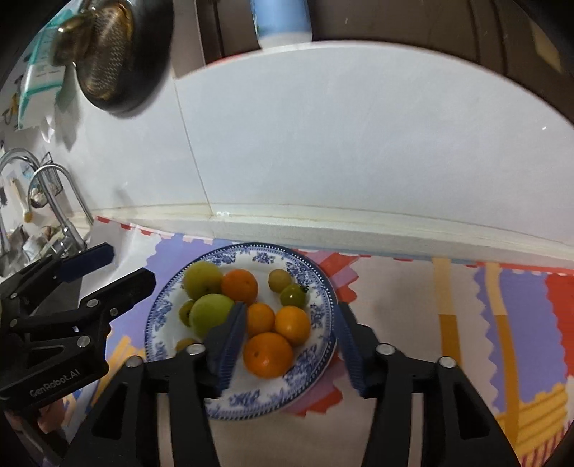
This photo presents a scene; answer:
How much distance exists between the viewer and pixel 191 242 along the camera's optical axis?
1.068 ft

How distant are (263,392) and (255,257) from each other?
0.167 m

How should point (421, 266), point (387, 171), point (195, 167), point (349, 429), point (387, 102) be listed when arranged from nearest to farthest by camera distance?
point (349, 429) < point (387, 102) < point (387, 171) < point (421, 266) < point (195, 167)

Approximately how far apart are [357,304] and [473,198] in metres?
0.186

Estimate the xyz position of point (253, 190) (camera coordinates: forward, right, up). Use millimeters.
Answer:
(269, -46, 71)

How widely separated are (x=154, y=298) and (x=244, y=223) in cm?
16.6

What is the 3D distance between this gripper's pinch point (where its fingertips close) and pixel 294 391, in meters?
0.084

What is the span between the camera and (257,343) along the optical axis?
0.545ft

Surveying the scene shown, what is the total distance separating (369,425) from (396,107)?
27.9 centimetres

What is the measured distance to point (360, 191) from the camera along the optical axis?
0.756 ft

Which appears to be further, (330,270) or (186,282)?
(330,270)

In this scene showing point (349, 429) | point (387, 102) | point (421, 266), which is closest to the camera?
point (349, 429)

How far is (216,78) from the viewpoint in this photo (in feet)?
0.575

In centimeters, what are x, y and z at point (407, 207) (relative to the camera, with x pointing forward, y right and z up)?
(22.4, 13.3, 4.6)

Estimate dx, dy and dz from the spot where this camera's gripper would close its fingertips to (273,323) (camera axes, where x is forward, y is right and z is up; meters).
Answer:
(0.065, -0.016, -0.033)

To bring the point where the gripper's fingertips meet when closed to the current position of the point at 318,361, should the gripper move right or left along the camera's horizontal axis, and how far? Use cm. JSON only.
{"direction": "right", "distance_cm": 2.3}

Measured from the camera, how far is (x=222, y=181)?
0.889 feet

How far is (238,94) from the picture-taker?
18.6cm

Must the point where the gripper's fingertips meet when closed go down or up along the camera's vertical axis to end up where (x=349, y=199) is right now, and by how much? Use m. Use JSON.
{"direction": "up", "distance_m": 0.091}

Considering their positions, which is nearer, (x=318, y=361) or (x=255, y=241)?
(x=318, y=361)

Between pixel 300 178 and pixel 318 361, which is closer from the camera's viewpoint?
pixel 318 361

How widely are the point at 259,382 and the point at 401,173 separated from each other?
244 mm

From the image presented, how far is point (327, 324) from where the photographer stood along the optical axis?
0.197 metres

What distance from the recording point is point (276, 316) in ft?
0.644

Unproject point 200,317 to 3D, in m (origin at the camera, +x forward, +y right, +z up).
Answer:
(0.183, -0.082, -0.064)

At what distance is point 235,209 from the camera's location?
0.975 ft

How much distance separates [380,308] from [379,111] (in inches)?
7.76
